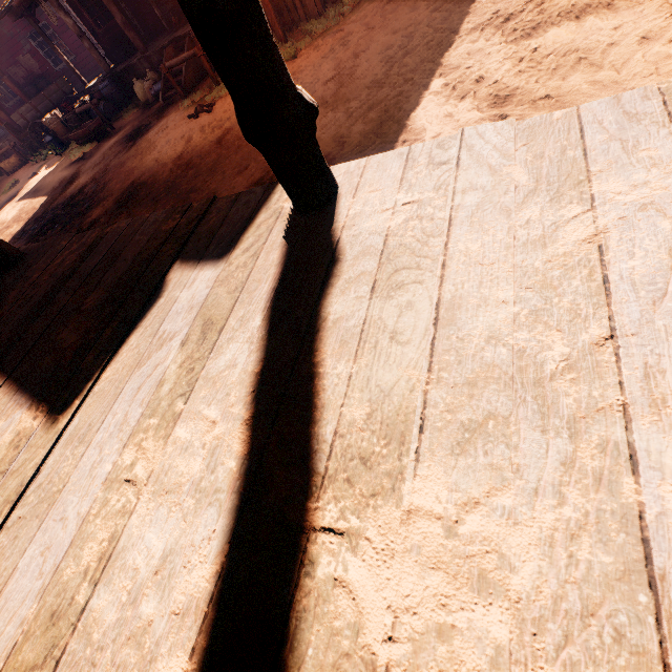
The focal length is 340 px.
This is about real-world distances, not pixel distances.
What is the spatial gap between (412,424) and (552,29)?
5.09 meters

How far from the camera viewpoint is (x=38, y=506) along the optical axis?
1.47 m

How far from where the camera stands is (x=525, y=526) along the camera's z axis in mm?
778

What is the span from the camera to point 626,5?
11.3 feet

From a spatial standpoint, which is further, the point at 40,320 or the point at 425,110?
the point at 425,110

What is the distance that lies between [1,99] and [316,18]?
21.0 m

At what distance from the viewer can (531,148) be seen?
146cm

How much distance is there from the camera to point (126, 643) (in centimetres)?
98

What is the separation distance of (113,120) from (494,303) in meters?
16.8

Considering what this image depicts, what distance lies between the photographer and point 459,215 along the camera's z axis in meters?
1.38

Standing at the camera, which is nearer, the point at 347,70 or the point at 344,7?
the point at 347,70

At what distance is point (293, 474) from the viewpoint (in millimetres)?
1061

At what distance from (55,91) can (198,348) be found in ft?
64.4

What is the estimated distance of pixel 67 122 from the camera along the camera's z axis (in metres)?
13.0

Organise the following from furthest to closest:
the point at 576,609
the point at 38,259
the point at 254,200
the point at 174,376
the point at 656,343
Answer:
the point at 38,259
the point at 254,200
the point at 174,376
the point at 656,343
the point at 576,609

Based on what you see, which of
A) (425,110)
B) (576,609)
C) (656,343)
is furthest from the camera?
(425,110)

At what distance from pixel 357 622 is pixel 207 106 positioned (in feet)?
33.1

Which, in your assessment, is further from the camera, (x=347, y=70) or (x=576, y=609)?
(x=347, y=70)

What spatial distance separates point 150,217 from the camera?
282 centimetres

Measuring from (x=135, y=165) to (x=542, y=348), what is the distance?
963cm

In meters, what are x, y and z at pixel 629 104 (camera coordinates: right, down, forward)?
(1.19, -0.94, 1.36)

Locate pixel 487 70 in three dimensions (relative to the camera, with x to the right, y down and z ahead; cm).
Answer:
(173, -302, 383)

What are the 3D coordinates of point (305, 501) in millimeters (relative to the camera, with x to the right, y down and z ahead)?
(-92, 492, 999)
